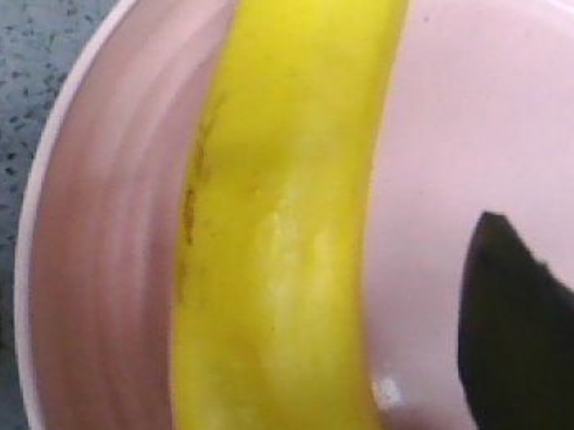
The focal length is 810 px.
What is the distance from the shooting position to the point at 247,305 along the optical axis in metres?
0.151

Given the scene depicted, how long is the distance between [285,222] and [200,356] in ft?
0.095

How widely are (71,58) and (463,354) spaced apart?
4.99 inches

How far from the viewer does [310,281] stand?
15.1 centimetres

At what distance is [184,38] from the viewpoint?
0.190m

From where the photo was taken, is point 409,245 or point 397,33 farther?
point 409,245

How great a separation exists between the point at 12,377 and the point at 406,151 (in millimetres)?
106

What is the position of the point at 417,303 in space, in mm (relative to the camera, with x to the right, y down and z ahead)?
(31, 21, 198)

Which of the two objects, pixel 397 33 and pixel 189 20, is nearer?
pixel 397 33

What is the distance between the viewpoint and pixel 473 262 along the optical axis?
11.7 centimetres

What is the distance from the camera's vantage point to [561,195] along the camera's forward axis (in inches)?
8.08

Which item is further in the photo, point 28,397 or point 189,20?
point 189,20

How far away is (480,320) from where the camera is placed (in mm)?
114

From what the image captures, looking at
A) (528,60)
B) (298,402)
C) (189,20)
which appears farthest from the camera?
(528,60)

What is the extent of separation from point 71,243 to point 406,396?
0.083m

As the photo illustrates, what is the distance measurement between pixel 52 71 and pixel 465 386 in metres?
0.130

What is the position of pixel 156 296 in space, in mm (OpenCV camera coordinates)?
(-30, 19, 188)

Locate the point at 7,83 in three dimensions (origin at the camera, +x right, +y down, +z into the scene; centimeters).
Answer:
(-6.9, -3.2, 19.6)

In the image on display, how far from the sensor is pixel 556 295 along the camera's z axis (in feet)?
0.319

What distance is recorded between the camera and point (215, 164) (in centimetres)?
15.7

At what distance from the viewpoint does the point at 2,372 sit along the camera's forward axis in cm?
18.6

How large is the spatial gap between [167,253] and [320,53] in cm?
6.3

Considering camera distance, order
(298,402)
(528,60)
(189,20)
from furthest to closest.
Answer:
(528,60) > (189,20) > (298,402)
